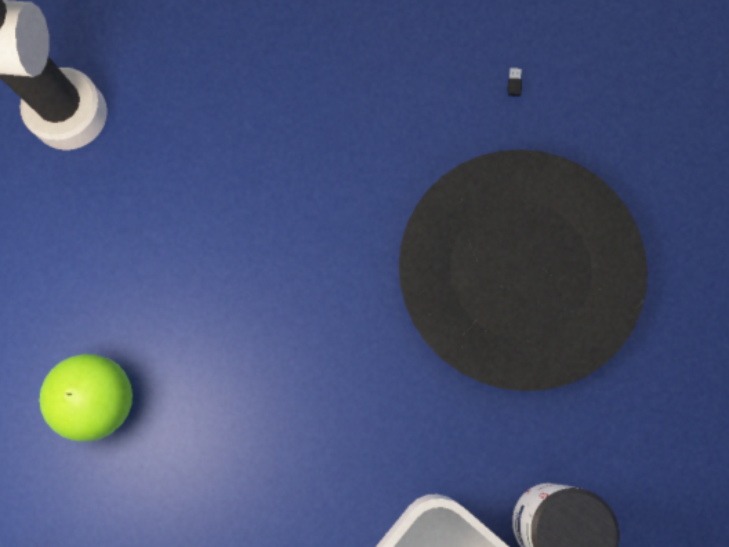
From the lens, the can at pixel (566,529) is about 65cm away.
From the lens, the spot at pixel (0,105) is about 87cm away.
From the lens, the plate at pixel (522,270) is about 81cm away.
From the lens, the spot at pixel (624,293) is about 79cm away.
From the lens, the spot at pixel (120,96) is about 87cm away.
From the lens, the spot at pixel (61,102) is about 80cm away.
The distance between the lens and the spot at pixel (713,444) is 77cm.
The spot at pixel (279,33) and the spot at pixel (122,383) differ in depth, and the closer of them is the spot at pixel (122,383).
